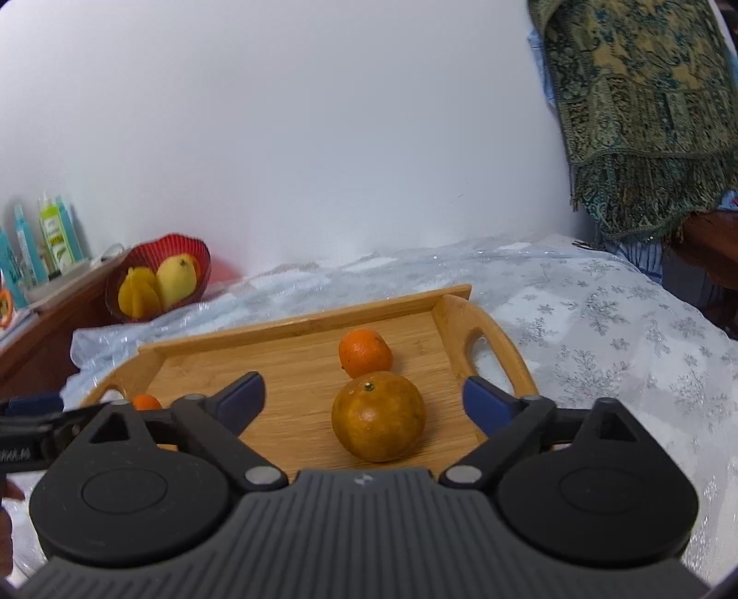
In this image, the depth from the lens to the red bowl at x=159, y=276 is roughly 47.6 cm.
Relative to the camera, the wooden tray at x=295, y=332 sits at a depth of 32.6 cm.
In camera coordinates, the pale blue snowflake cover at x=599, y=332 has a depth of 24.6 cm.
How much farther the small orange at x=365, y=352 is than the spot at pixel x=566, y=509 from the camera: 18.7 cm.
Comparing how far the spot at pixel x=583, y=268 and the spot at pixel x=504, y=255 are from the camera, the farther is the spot at pixel x=504, y=255.
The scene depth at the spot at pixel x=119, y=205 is 61.4 cm.
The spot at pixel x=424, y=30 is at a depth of 46.7 cm.
